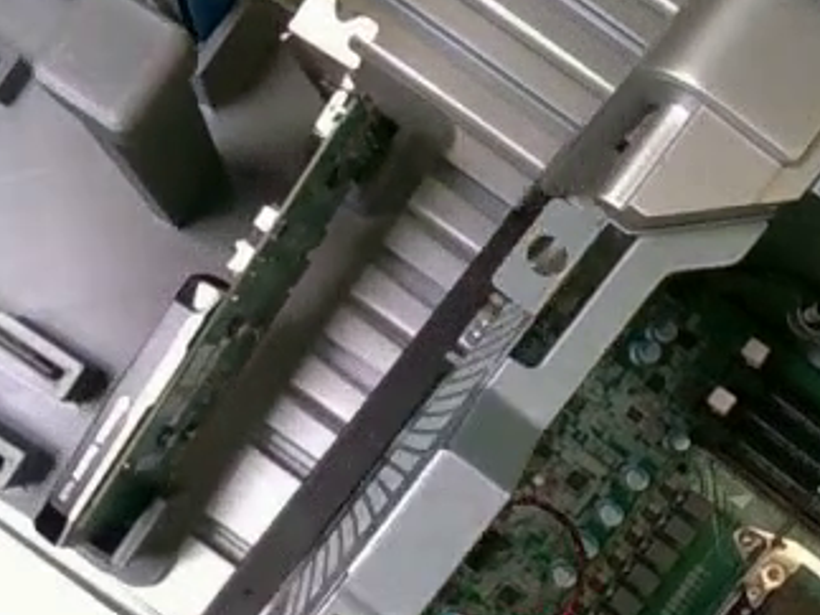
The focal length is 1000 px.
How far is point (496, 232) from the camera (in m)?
0.365
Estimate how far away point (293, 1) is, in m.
0.379
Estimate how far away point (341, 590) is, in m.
0.197
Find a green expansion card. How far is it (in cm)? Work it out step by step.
Location: (128, 476)
Endpoints: (82, 539), (361, 100)
Span in the image = √((361 - 82)² + (539 - 100)²) = 520 px
Real span ≈ 15.4 cm
Depth = focal length × real span / span in the image = 1000 × 15.4 / 520 = 29.6 cm
